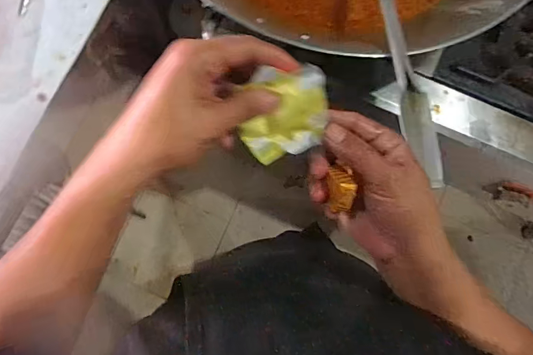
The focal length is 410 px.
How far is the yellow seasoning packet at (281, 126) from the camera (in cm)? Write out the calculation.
Edge pixels: (268, 66), (268, 165)
True size ≈ 7.0 cm
Size in pixels = 165 - 66 = 99 px
Depth = focal length · true size / size in pixels = 410 · 7.0 / 99 = 29.0 cm
